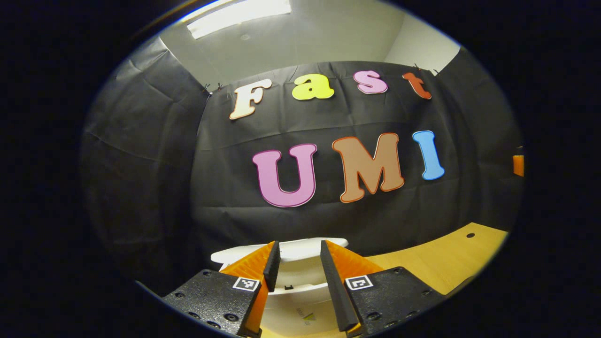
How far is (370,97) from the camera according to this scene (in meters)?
0.615

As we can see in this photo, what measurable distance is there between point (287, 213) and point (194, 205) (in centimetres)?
52.2

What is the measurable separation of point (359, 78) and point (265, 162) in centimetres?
74.8

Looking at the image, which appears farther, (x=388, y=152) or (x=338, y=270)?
(x=388, y=152)

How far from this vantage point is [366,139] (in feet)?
1.958

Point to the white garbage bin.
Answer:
[300, 277]

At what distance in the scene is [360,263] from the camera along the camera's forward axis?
83 millimetres

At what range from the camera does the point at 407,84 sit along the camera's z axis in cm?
53.5

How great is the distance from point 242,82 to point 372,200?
1114mm

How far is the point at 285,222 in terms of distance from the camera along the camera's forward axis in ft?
2.062

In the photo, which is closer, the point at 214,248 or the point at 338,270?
the point at 338,270

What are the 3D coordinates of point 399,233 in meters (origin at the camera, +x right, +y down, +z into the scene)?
(0.474, 0.337, 0.530)

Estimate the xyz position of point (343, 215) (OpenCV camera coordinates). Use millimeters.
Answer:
(187, 218, 588)

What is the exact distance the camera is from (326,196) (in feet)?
1.996

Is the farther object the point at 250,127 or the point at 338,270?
the point at 250,127

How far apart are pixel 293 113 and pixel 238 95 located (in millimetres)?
430

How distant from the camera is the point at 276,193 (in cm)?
64.7

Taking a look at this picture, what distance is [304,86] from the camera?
703 millimetres
